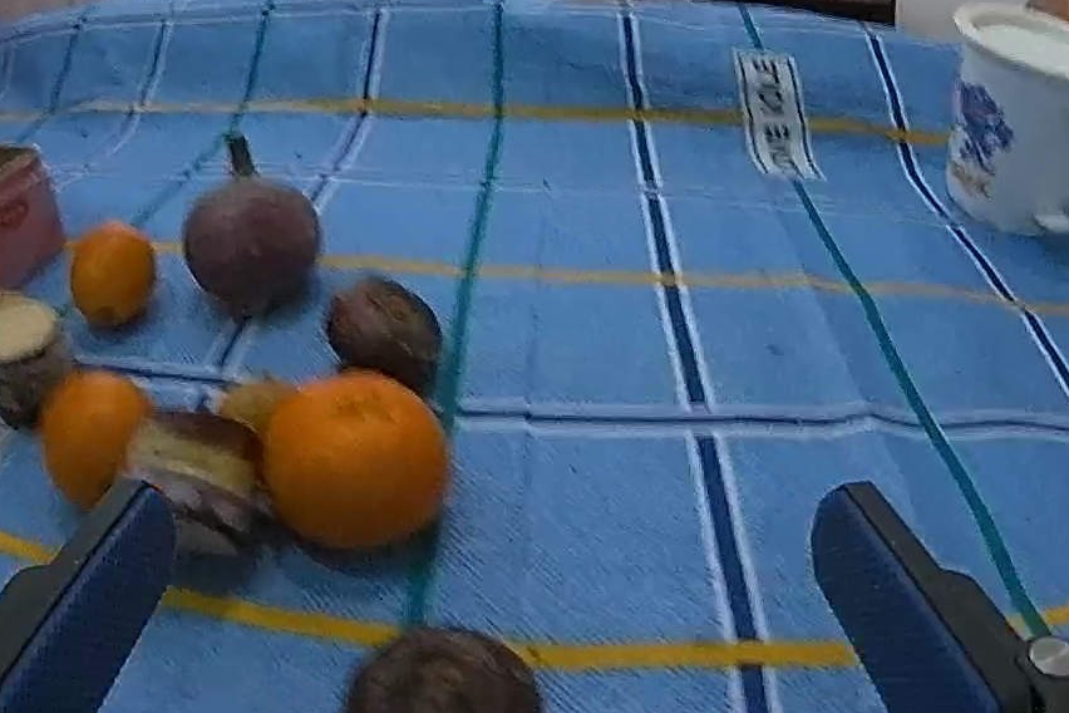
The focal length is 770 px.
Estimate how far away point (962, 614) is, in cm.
6.8
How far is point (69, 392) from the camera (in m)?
0.187
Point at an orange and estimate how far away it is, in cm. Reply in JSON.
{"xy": [354, 462], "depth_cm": 16.9}
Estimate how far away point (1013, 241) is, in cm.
31.7
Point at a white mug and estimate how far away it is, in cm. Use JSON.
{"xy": [1037, 82], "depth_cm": 28.1}
